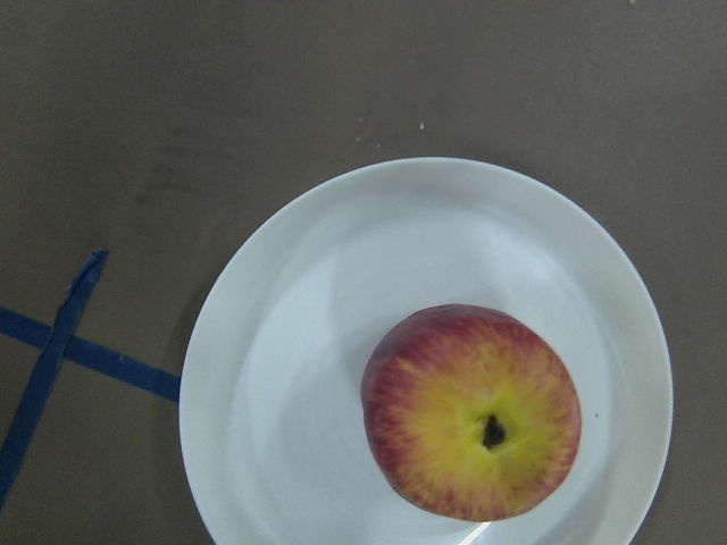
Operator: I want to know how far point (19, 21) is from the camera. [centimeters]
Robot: The depth is 20.6 centimeters.
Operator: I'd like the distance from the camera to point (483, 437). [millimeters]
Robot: 155 millimeters.
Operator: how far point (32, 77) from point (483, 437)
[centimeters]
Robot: Somewhere around 21.4 centimeters.
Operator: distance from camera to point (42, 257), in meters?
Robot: I'd say 0.207 meters.
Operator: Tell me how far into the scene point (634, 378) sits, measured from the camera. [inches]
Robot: 8.2 inches or so.
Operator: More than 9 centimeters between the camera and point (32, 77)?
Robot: Yes.
